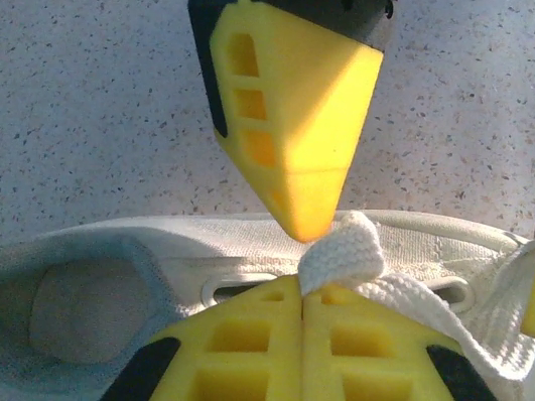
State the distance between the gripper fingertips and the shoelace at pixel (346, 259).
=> Distance is 0.8 in.
